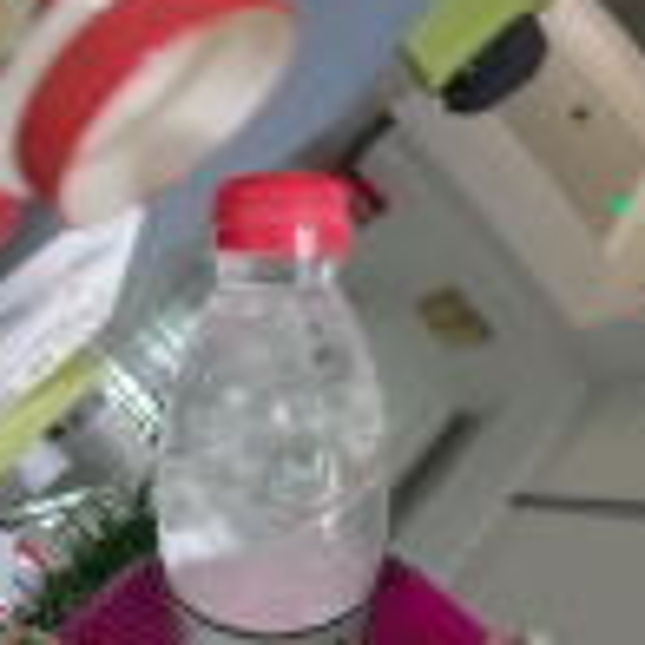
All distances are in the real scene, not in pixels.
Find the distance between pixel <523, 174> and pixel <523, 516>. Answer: Going straight from pixel <523, 174> to pixel <523, 516> covers 2.8 meters.
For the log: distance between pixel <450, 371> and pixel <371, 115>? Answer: The distance from pixel <450, 371> to pixel <371, 115> is 3.2 meters.
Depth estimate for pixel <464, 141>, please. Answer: The z-distance from the camera to pixel <464, 141> is 4.4 meters.
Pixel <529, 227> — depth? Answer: The distance from the camera to pixel <529, 227> is 4.5 meters.
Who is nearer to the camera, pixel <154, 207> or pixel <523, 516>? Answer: Of pixel <154, 207> and pixel <523, 516>, the lower depth value goes to pixel <154, 207>.
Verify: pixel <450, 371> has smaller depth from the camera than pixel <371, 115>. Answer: No.
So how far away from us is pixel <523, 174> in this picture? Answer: The estimated depth of pixel <523, 174> from the camera is 4.6 meters.
